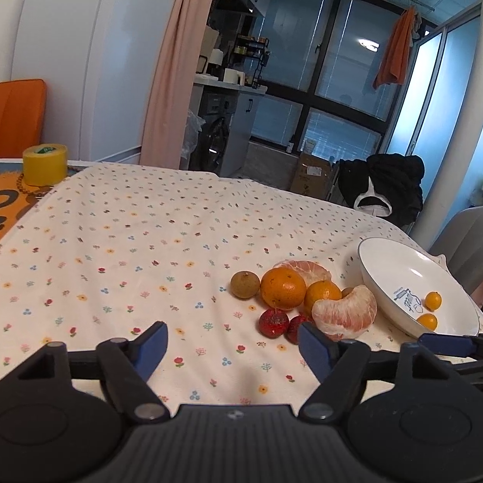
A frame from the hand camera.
[request] Tell me the width of the brown round fruit in the real world. Answer in cm. Tell me briefly.
[reply] 2.8 cm, roughly.
[request] For the log: distance between the yellow tape roll near x=44, y=164 and the brown round fruit near x=245, y=285 (cm)? Tell me briefly.
[reply] 35.5 cm or so.
[request] Tell me which of the brown round fruit and the white plate is more distant from the lens. Tell me briefly.
[reply] Farther: the white plate
[request] I'd like the distance from the camera to the grey chair. Answer in cm. Tell me briefly.
[reply] Roughly 88.2 cm from the viewpoint.
